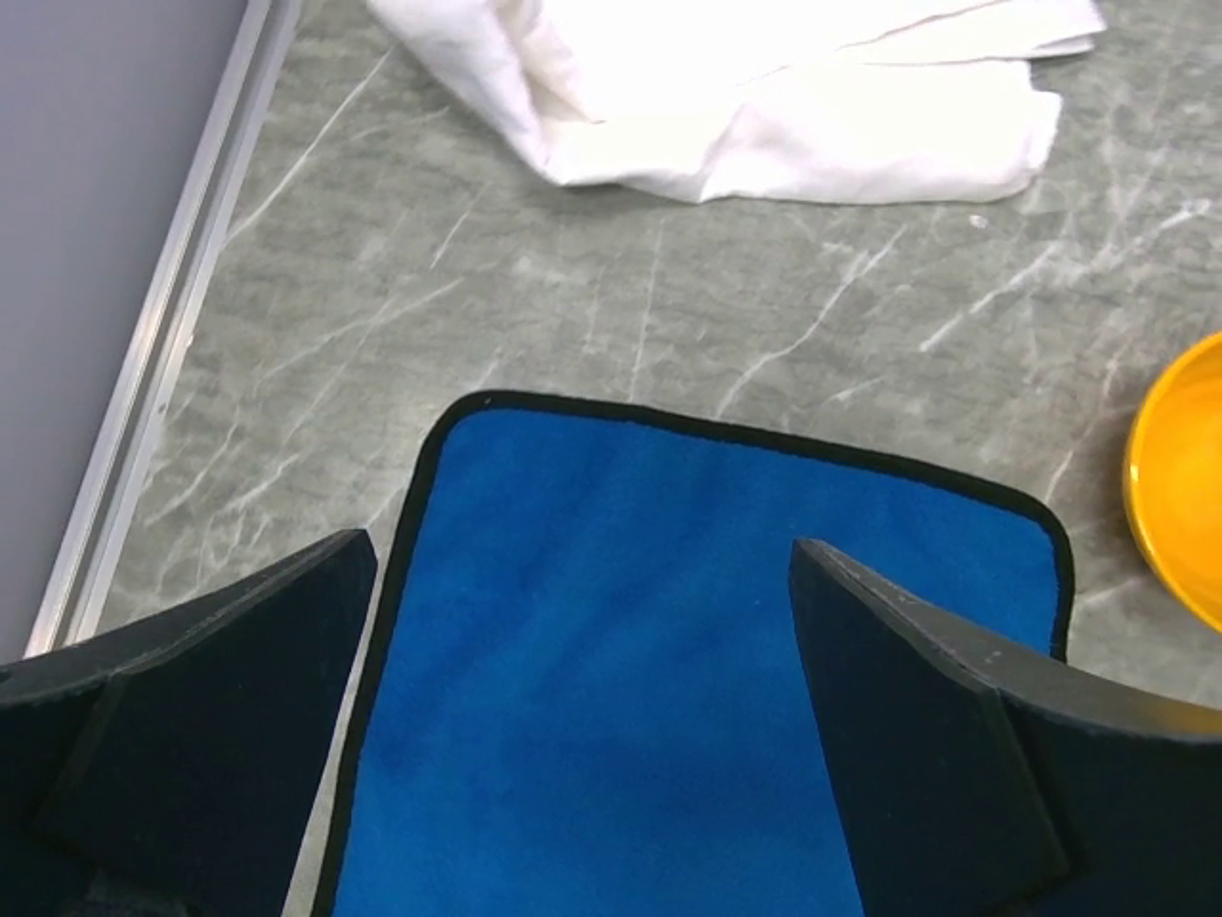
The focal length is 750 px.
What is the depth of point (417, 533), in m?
0.309
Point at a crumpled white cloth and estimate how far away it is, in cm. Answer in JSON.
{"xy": [764, 96], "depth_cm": 31.2}
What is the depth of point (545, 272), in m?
0.328
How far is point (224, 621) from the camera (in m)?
0.095
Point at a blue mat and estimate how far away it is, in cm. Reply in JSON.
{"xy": [707, 650], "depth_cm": 30.4}
